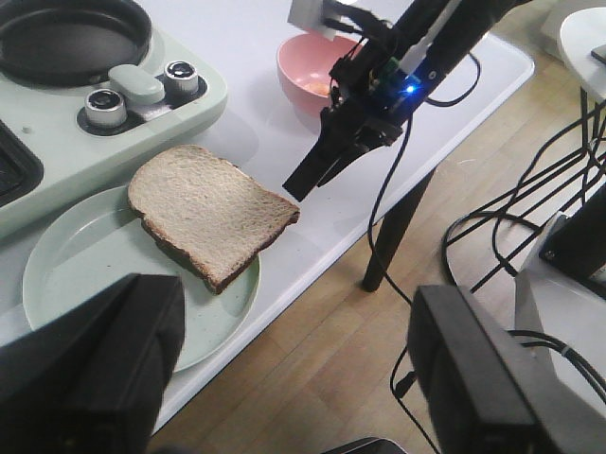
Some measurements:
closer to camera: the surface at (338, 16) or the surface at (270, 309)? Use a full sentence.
Between the surface at (338, 16) and the surface at (270, 309), the one closer to the camera is the surface at (338, 16).
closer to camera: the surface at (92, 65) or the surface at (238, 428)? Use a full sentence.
Between the surface at (92, 65) and the surface at (238, 428), the one closer to the camera is the surface at (92, 65).
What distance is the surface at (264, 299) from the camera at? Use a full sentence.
Looking through the camera, the surface at (264, 299) is about 0.416 metres away.
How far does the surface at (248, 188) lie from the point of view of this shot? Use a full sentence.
The estimated depth of the surface at (248, 188) from the camera is 0.441 metres.
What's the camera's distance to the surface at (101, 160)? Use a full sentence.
Judging by eye, the surface at (101, 160) is 0.409 metres from the camera.
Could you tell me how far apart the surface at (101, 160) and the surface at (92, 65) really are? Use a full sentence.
The segment joining the surface at (101, 160) and the surface at (92, 65) has a length of 0.123 metres.
